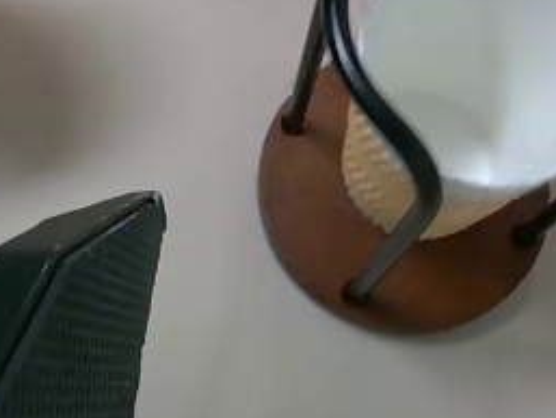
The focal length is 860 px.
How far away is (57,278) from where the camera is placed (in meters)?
0.08

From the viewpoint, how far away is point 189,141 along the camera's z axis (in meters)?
0.30

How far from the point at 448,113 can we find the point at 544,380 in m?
0.10

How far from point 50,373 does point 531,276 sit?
236 mm

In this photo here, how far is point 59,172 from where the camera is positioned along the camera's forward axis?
29.1cm

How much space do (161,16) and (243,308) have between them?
109mm

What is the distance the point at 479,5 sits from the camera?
247 mm

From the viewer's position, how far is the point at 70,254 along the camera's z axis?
0.266 ft

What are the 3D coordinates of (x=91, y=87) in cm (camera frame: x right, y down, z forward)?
(-6.3, -4.2, 30.0)

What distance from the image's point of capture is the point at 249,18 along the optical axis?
0.31 metres

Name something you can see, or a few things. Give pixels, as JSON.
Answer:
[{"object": "wire cup holder", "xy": [399, 250]}]

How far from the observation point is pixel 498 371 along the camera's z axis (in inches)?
10.90

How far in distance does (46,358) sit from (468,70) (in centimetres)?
22.7

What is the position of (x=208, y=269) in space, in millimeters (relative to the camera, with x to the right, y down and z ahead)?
(-22, 19, 286)

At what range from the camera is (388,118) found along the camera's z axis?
0.583 ft
